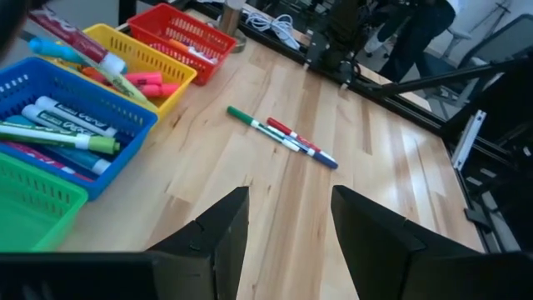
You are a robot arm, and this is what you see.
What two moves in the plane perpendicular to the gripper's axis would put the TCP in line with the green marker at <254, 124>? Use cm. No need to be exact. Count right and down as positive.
[-3, 5]
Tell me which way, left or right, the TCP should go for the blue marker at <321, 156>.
right
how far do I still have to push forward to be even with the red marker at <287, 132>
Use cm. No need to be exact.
35
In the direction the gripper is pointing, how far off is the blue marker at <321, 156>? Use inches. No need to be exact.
13
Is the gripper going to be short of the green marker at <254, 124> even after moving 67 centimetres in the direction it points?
No.
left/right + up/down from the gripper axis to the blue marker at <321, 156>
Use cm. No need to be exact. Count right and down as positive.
[8, 11]
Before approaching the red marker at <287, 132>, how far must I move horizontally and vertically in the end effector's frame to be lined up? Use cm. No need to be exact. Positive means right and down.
[2, 7]
